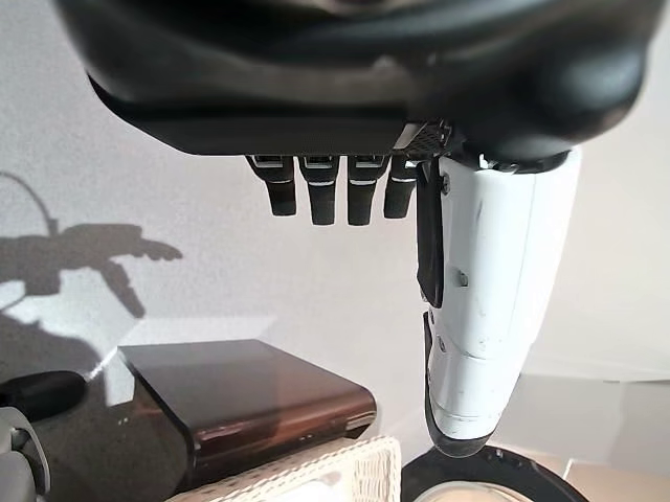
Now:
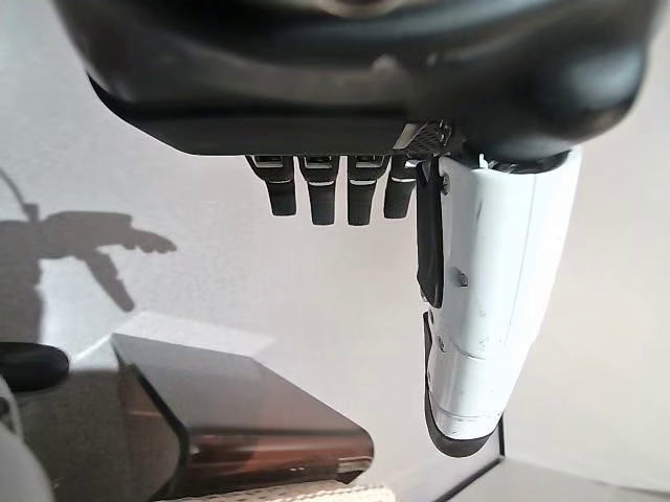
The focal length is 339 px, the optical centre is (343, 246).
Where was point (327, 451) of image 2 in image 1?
[332, 415]
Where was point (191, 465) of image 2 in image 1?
[198, 460]
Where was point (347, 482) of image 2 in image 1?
[355, 437]
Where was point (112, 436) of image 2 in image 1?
[143, 436]
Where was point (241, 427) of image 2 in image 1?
[244, 413]
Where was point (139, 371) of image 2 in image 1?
[146, 380]
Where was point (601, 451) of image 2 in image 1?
[609, 354]
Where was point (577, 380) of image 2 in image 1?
[579, 293]
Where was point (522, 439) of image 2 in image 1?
[535, 357]
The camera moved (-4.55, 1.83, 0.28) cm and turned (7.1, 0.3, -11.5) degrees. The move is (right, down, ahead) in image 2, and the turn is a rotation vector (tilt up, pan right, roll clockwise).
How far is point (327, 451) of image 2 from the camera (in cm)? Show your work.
Match in image 1: (332, 415)
Lens distortion: small
Without the rotation = (332, 415) rotated by (-7.1, -0.3, 11.5) degrees = (289, 465)
Shift in x = 289 − 327 = -38 px
Pixels from centre = 289 − 343 = -54 px
Depth = (focal length × move right − pixels from centre × move ahead) / shift = (339 × (-4.55) − (-54) × 0.28) / (-38) = (-1542.45 − (-15.12)) / (-38) = -1527.33 / (-38) = 40.2 cm
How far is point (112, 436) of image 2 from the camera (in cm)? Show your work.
Match in image 1: (143, 436)
Lens distortion: small
Without the rotation = (143, 436) rotated by (-7.1, -0.3, 11.5) degrees = (85, 447)
Shift in x = 85 − 112 = -27 px
Pixels from centre = 85 − 343 = -258 px
Depth = (focal length × move right − pixels from centre × move ahead) / shift = (339 × (-4.55) − (-258) × 0.28) / (-27) = (-1542.45 − (-72.24)) / (-27) = -1470.21 / (-27) = 54.5 cm
